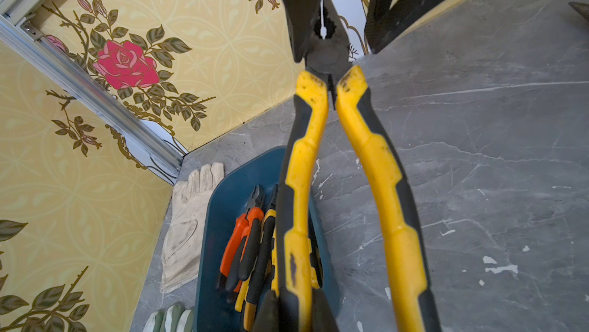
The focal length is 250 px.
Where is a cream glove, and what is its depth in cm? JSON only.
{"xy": [192, 192], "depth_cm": 54.6}
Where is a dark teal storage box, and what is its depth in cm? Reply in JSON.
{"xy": [217, 319], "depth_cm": 29.1}
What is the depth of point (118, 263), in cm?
48.9
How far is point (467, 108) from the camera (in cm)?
33.4
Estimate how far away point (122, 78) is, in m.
0.573
